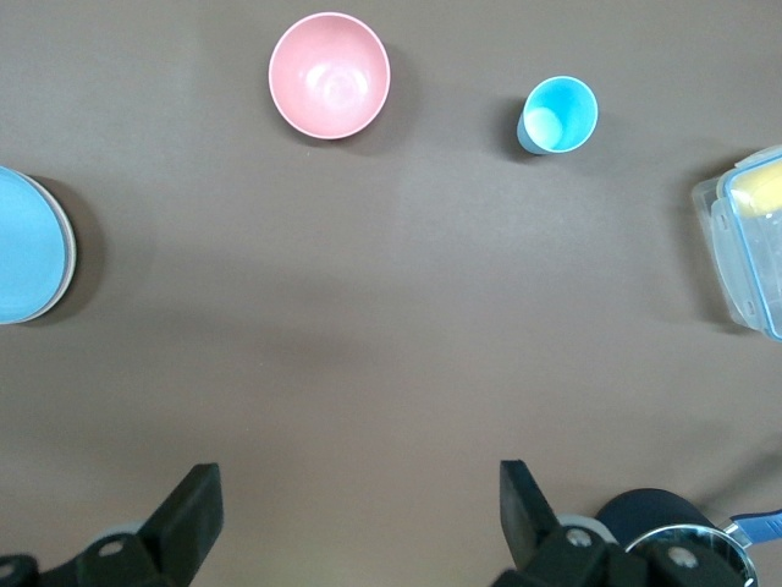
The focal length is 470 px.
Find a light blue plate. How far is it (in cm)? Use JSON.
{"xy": [37, 232], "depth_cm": 59.0}
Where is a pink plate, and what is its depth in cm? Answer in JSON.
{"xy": [330, 70], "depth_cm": 56.7}
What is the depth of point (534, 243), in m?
0.594
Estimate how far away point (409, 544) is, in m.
0.652
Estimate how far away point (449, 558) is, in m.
0.652
